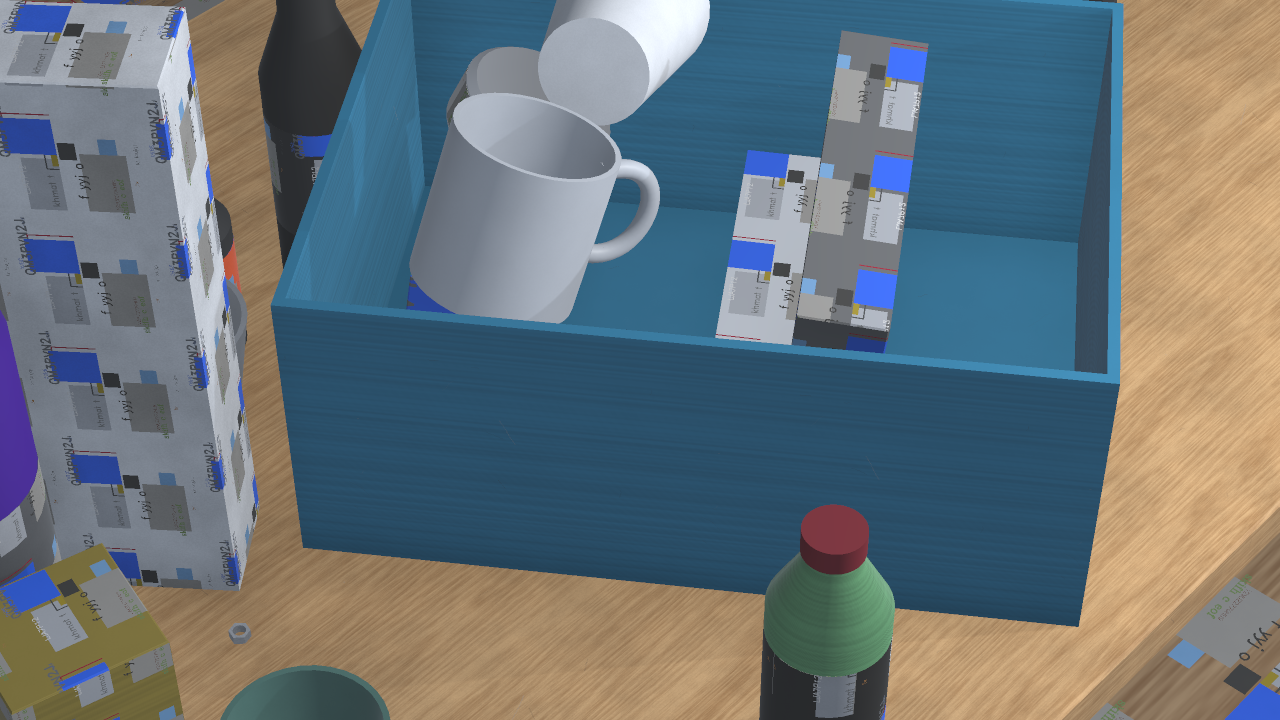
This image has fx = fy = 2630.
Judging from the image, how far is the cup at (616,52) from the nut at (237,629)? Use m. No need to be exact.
0.4 metres
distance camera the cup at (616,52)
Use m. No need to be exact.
1.3 metres
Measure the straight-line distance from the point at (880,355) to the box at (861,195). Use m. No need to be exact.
0.1 metres
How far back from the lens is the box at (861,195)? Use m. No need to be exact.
1.3 metres
